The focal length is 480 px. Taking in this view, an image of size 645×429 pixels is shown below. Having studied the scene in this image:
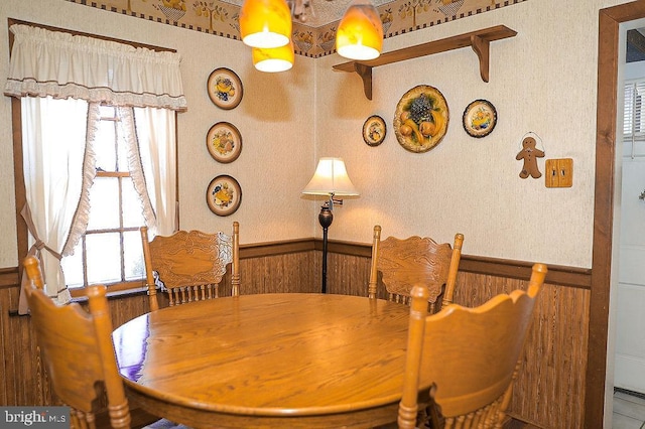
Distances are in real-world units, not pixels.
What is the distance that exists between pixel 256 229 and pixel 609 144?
2.31m

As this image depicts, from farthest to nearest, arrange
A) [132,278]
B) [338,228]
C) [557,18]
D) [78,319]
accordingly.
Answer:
[338,228] → [132,278] → [557,18] → [78,319]

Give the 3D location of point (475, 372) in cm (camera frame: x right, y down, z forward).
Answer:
(35, 36, 111)

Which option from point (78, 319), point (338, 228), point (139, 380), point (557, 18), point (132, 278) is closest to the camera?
point (78, 319)

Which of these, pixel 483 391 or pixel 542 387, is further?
pixel 542 387

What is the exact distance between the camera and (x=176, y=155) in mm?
3090

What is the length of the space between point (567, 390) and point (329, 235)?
1979 mm

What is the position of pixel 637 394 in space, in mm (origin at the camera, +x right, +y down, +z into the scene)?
(2181, 1246, 3324)

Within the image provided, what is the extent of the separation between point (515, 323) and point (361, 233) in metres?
2.45

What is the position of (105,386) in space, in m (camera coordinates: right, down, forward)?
(-0.52, 0.41, 1.14)

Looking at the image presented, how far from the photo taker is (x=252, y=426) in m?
1.21

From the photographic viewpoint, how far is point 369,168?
3535mm

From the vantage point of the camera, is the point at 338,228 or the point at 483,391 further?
the point at 338,228

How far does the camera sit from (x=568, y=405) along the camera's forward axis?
100 inches

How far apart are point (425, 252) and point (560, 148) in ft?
3.11

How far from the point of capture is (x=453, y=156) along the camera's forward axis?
3.02m

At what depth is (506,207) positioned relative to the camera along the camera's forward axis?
9.10ft

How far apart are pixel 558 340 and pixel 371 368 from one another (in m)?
1.62

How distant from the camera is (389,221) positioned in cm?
341

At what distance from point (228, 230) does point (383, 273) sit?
137cm

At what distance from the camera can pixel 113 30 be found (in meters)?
2.80

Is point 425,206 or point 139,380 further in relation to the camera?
point 425,206

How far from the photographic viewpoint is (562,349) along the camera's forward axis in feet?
8.43
